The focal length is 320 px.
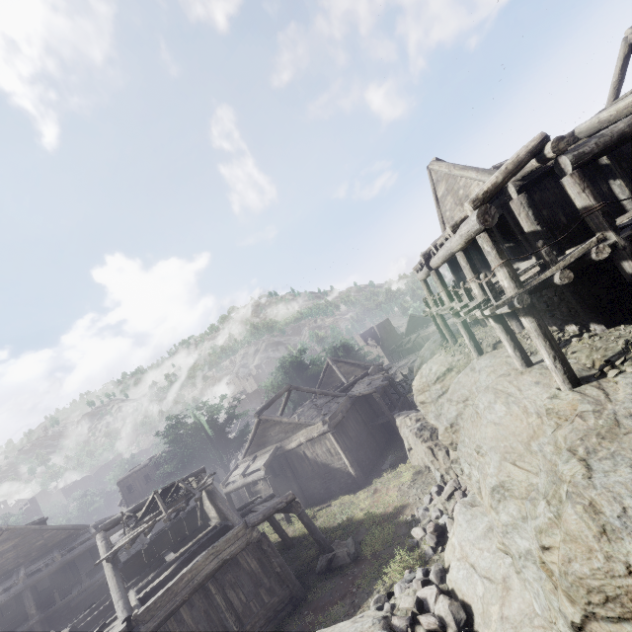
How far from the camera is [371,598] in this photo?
36.0 ft

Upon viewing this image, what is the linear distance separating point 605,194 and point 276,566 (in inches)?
700

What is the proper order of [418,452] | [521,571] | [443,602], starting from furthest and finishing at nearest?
[418,452], [443,602], [521,571]

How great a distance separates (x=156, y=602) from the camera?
11.1m

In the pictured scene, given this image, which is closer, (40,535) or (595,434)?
(595,434)

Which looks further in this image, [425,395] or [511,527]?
[425,395]

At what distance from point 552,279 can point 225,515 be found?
51.2ft

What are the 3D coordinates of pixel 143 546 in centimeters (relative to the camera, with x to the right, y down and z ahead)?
(-918, 1228, 1683)

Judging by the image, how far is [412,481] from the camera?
57.8 ft

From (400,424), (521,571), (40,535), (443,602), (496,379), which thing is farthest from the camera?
(40,535)

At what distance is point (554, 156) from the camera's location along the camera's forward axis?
7867 mm

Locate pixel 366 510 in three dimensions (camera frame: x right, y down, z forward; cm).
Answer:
(262, 999, 1627)

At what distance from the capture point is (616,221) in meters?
9.23

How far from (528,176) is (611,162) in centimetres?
211

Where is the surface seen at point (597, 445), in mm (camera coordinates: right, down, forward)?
(4858, 2238, 5445)

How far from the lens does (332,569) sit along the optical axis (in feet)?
45.0

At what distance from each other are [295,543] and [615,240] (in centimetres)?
2006

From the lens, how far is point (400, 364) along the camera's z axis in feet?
145

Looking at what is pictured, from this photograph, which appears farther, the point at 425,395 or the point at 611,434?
the point at 425,395

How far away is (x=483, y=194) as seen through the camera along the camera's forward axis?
826cm

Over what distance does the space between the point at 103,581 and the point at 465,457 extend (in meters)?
27.4

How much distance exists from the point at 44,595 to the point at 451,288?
33721mm

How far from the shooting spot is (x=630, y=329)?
833 cm
